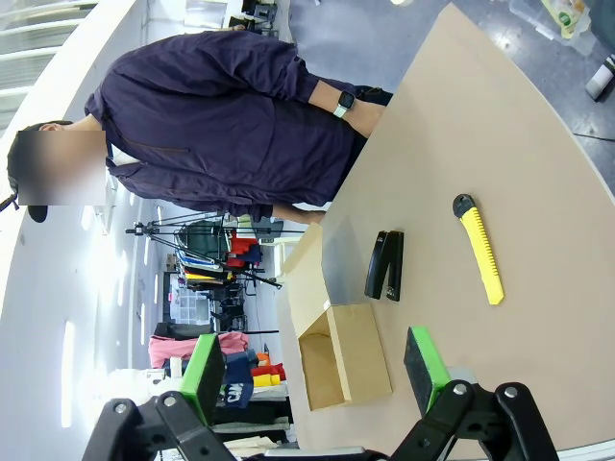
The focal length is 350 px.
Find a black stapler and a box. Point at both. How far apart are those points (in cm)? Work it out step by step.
Black stapler: at (387, 256), depth ≈ 55.8 cm
Box: at (342, 357), depth ≈ 58.7 cm
Offset across the image ≈ 19.3 cm
Depth offset = 58.7 - 55.8 = 2.9 cm
Total distance = √(offset across the image² + depth offset²) = √(19.3² + 2.9²) = 19.5 cm
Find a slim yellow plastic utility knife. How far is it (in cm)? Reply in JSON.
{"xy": [464, 206], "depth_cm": 41.2}
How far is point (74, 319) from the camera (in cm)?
307.3
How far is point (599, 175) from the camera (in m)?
0.245
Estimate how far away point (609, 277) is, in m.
0.233
